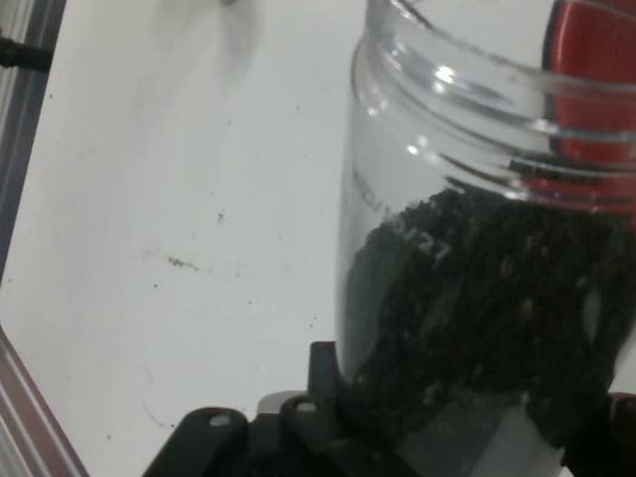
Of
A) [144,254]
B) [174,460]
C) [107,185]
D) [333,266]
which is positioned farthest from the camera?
[107,185]

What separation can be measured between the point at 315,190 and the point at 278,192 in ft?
0.108

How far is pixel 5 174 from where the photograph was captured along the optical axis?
0.903 meters

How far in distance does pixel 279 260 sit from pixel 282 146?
0.069 m

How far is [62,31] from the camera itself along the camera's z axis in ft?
2.170

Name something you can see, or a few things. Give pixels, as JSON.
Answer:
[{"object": "jar", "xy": [493, 256]}]

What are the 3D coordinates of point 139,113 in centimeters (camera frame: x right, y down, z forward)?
(-13.8, -9.6, 55.8)

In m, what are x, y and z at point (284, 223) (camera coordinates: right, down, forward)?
(-0.020, -0.009, 0.430)

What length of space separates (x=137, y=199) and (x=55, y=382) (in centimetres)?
20.9

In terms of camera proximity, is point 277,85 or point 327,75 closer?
point 327,75

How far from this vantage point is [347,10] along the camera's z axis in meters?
0.399

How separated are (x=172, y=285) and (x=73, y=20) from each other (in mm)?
284

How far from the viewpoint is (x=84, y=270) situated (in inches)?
24.28

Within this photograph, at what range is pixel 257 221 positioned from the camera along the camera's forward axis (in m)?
0.449

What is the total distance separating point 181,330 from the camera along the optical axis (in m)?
0.506

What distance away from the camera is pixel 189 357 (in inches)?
19.63

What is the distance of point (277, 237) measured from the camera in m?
0.435

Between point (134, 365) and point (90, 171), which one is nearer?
point (134, 365)
